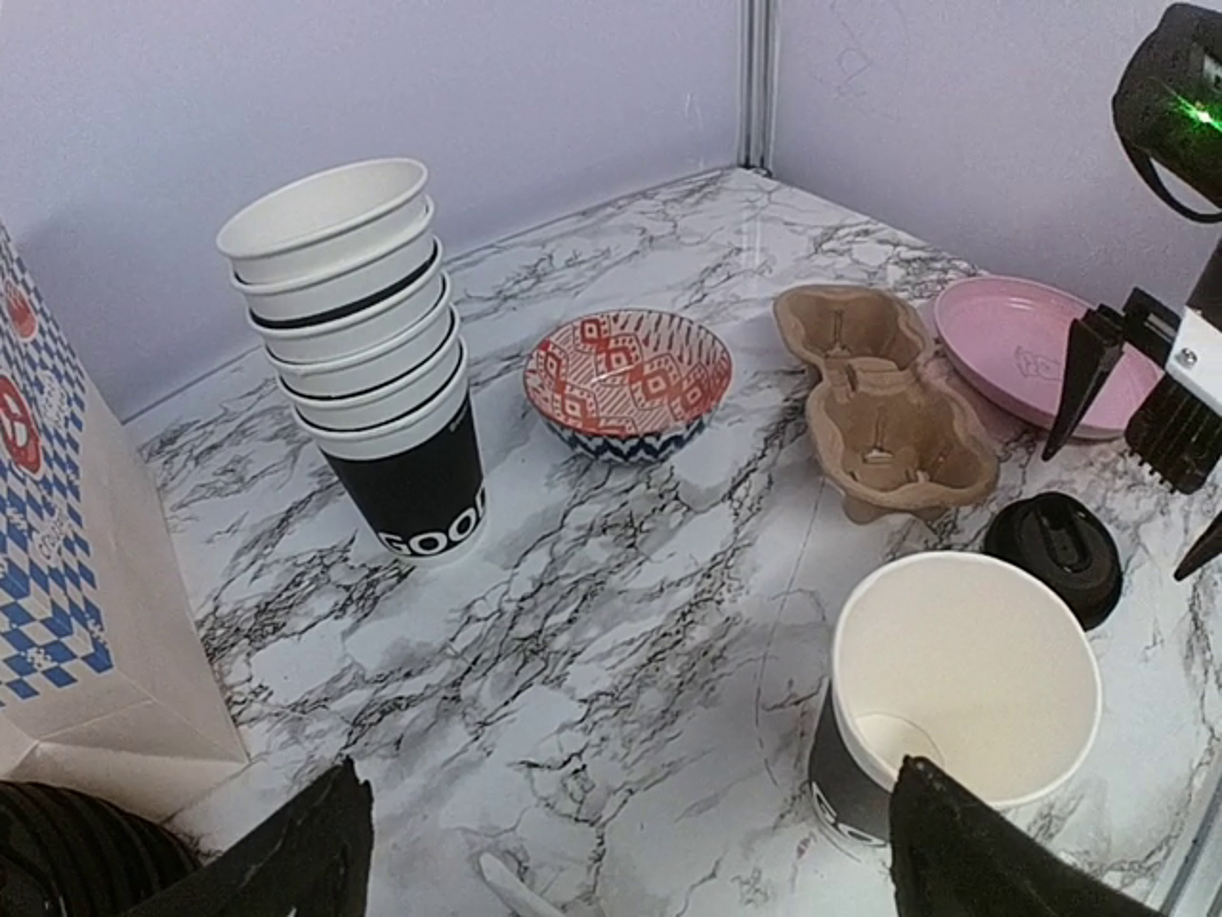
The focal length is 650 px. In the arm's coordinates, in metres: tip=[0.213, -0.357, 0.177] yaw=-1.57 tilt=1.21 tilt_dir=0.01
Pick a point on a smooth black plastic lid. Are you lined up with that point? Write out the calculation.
Smooth black plastic lid: pixel (1051, 535)
Spot straight below the gripper: (643, 911)
Error right in the picture ≈ 0.229 m
Error up in the picture ≈ 0.160 m
Picture right, in the arm's axes = (cos(yaw), sin(yaw)) = (cos(-1.57), sin(-1.57)) = (0.001, -1.000)
Picture up, in the arm's axes = (-sin(yaw), cos(yaw)) = (1.000, 0.001)
Move = error right × picture right + error up × picture up = 0.229 × (0.001, -1.000) + 0.160 × (1.000, 0.001) = (0.160, -0.229) m
Goal = tip + move = (0.213, -0.357) + (0.160, -0.229) = (0.373, -0.586) m
Length of the move = √(0.160² + (-0.229)²) = 0.279 m
Lined up (within 0.02 m)? 0.279 ≥ 0.02, so no
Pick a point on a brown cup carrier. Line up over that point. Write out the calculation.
Brown cup carrier: pixel (902, 444)
Spot straight below the gripper: (643, 911)
Error right in the picture ≈ 0.163 m
Error up in the picture ≈ 0.246 m
Picture right, in the arm's axes = (cos(yaw), sin(yaw)) = (cos(-1.57), sin(-1.57)) = (0.001, -1.000)
Picture up, in the arm's axes = (-sin(yaw), cos(yaw)) = (1.000, 0.001)
Move = error right × picture right + error up × picture up = 0.163 × (0.001, -1.000) + 0.246 × (1.000, 0.001) = (0.246, -0.163) m
Goal = tip + move = (0.213, -0.357) + (0.246, -0.163) = (0.459, -0.520) m
Length of the move = √(0.246² + (-0.163)²) = 0.295 m
Lined up already (within 0.02 m)? 0.295 ≥ 0.02, so no
